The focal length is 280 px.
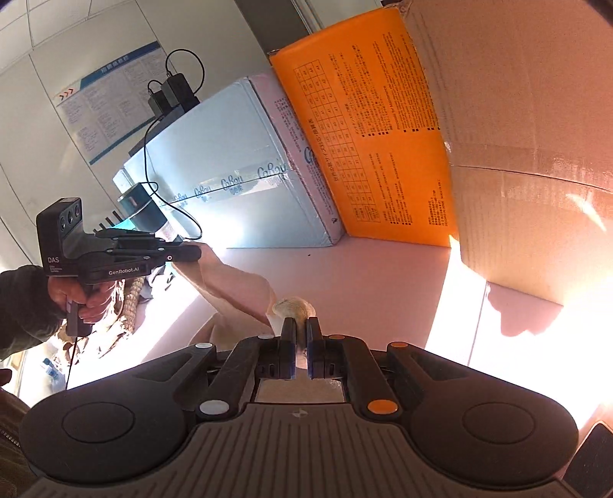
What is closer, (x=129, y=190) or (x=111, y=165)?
(x=129, y=190)

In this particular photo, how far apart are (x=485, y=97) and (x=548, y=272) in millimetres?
166

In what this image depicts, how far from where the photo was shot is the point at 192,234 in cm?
62.9

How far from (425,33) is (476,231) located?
0.599ft

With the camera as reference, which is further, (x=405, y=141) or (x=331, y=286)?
(x=331, y=286)

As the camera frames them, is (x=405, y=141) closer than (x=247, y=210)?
Yes

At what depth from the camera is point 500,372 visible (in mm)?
191

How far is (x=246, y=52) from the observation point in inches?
103.34

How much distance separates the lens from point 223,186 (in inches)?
17.96

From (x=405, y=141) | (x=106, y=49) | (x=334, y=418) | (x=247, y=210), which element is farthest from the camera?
(x=106, y=49)

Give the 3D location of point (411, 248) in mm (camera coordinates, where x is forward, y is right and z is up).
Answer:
(365, 148, 12)

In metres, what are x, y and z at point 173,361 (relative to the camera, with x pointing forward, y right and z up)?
(0.076, -0.038, -0.031)

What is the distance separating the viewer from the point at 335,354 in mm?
98

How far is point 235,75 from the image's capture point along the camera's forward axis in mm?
2640

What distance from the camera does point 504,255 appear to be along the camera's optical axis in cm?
22.6

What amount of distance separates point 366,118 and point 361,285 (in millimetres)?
201

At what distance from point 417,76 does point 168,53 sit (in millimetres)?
2972

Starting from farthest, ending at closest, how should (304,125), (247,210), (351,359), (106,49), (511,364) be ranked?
(106,49) → (247,210) → (304,125) → (511,364) → (351,359)

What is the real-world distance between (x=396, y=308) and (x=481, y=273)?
103 mm

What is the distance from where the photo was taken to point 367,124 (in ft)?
0.961

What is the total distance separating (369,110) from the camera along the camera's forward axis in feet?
0.910

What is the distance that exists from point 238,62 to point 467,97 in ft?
10.838

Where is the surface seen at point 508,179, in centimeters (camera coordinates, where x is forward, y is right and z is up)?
(17.6, 16.3, 6.2)
